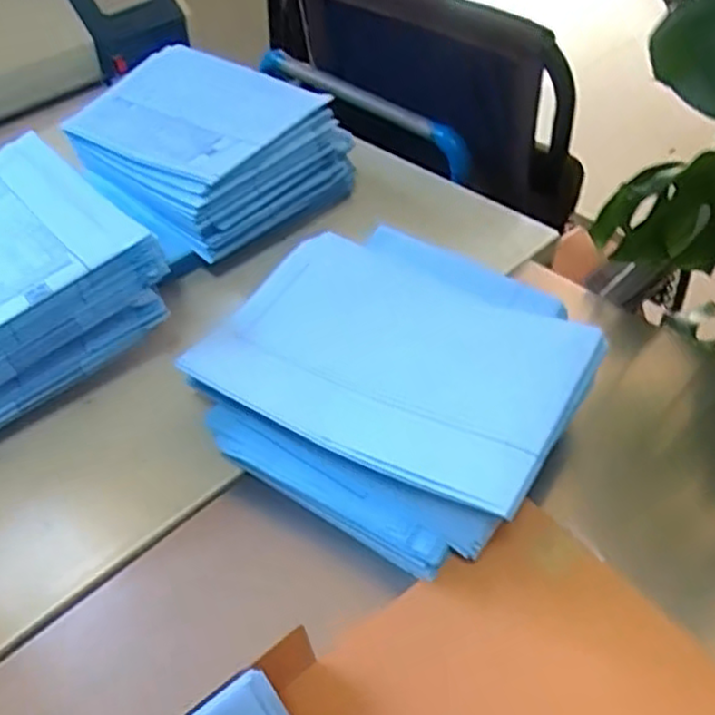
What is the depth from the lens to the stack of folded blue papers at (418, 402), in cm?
63.3
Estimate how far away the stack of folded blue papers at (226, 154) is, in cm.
88.4
